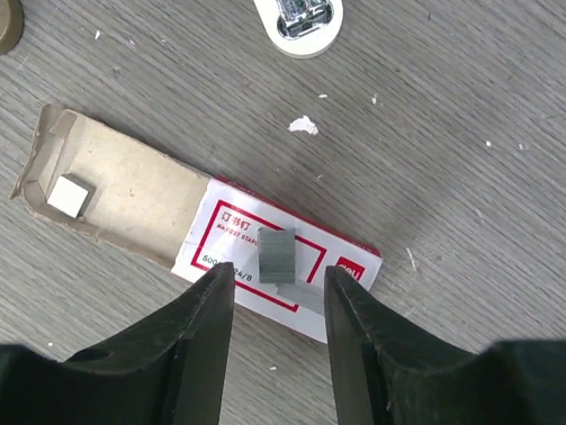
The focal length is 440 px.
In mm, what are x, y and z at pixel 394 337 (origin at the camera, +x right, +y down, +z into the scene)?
(21, 24, 85)

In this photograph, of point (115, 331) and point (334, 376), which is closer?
point (334, 376)

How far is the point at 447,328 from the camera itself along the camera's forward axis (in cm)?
17.1

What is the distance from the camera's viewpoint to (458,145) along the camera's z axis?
0.529 feet

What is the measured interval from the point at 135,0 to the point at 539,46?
0.475 feet

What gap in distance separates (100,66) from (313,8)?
8.1cm

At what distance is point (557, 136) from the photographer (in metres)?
0.159

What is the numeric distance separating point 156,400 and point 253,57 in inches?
5.11

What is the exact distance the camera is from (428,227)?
0.545 ft

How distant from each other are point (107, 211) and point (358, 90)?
0.344 feet

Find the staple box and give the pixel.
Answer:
(319, 268)

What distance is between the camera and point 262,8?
150 mm

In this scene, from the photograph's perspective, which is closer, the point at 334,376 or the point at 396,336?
the point at 396,336

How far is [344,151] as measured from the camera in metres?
0.164

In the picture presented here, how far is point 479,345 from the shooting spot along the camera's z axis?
0.171 meters

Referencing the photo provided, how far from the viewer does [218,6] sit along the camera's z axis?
6.27 inches

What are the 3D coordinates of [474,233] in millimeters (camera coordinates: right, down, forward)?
(72, 8, 165)
